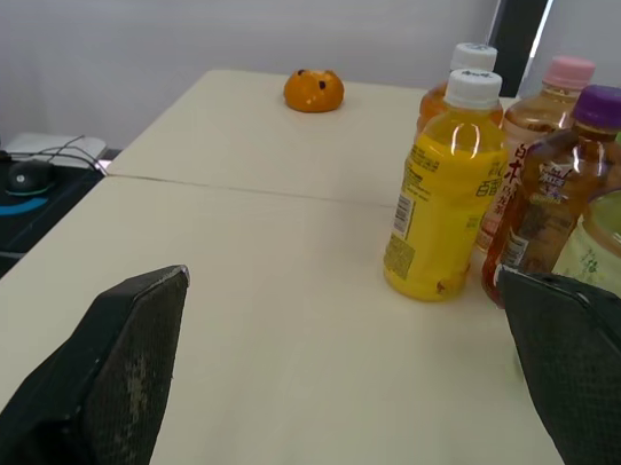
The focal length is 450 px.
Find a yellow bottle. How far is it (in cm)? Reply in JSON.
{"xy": [455, 164], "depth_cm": 26.7}
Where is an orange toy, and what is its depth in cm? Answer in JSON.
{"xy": [309, 92], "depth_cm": 61.4}
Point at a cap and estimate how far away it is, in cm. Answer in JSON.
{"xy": [472, 89], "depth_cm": 25.9}
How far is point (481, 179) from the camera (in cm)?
26.9
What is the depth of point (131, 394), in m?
0.069
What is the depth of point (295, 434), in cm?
23.5
